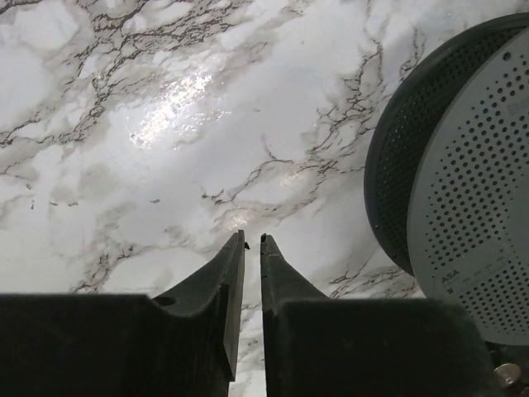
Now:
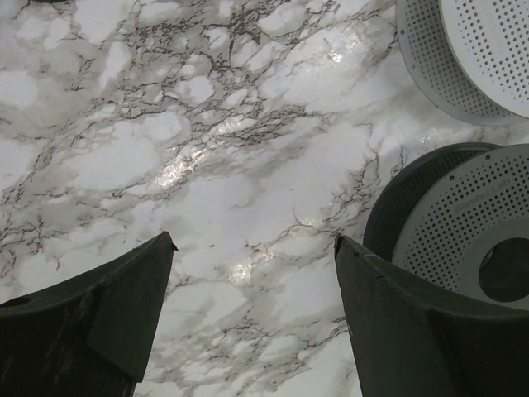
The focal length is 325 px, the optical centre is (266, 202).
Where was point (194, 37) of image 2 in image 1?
out of view
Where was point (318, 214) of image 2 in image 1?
[299, 143]
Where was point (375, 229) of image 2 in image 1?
[381, 157]
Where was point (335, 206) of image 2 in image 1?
[323, 129]
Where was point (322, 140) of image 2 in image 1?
[297, 28]
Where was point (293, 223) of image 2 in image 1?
[266, 159]
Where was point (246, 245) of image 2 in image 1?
[204, 195]
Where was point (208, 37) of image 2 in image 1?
out of view
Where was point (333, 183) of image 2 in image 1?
[317, 95]
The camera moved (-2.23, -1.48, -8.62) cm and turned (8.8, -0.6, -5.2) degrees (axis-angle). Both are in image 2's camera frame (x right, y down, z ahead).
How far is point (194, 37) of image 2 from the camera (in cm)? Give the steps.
In image 1: out of view, so can't triangulate
Estimated depth ≈ 26.8 cm
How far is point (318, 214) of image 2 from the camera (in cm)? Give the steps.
In image 1: (299, 143)
Lens distortion: small
Corrected for the turn = (299, 143) rotated by (-8.8, 0.6, 5.2) degrees = (305, 197)
Shift in y = 197 - 214 = -17 px
Pixels from centre = 197 - 202 = -5 px
Depth = (focal length × move down - pixels from centre × move ahead) / shift = (325 × (-1.48) - (-5) × (-8.62)) / (-17) = (-481 - 43.1) / (-17) = -524.1 / (-17) = 30.8 cm
